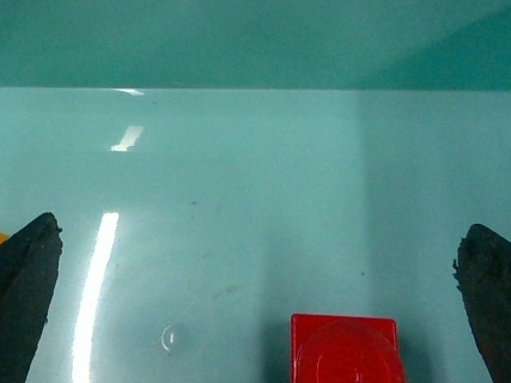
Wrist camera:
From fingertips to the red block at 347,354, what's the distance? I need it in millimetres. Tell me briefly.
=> Roughly 49 mm.
